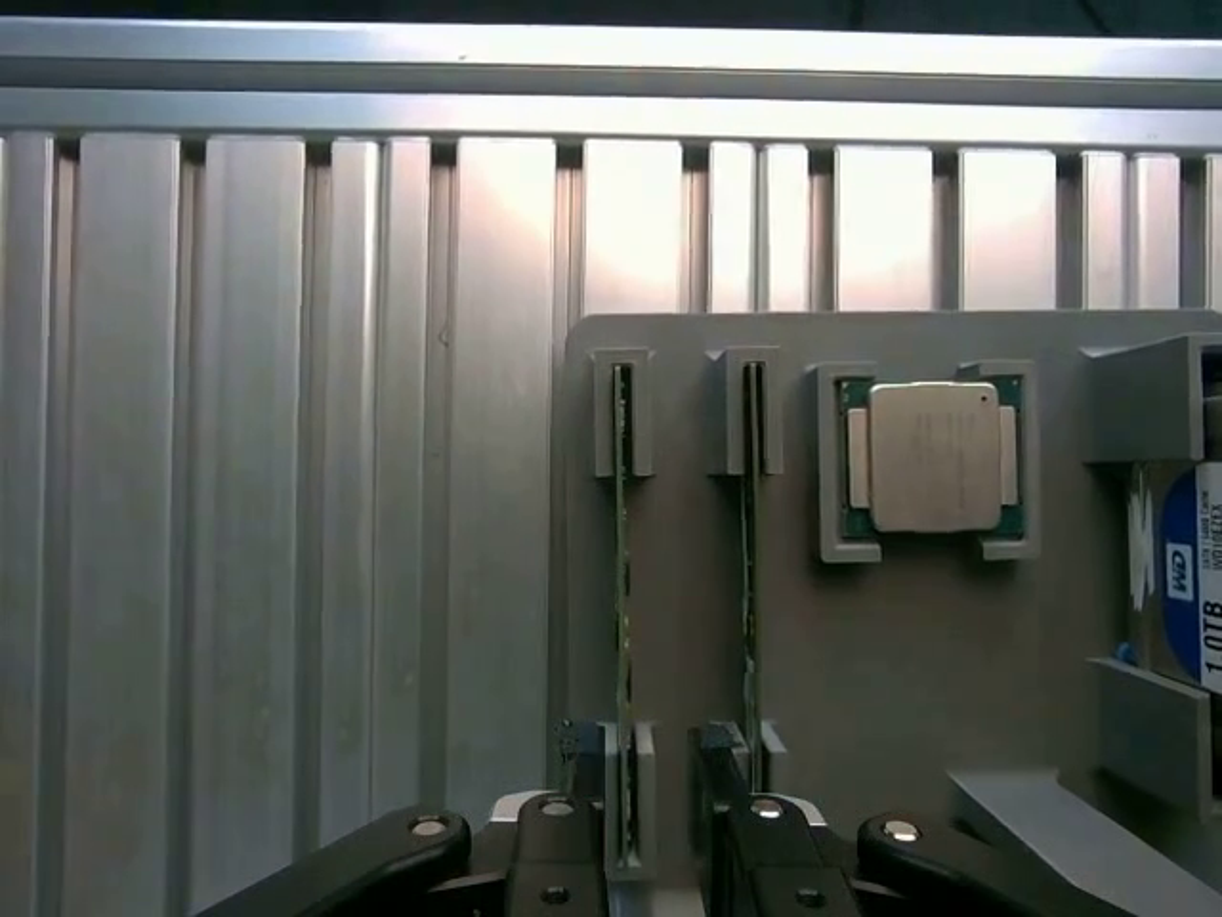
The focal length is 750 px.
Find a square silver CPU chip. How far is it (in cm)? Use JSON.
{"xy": [936, 430], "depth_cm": 21.4}
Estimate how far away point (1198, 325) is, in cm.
23.1
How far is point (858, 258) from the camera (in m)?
0.237
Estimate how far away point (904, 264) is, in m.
0.237
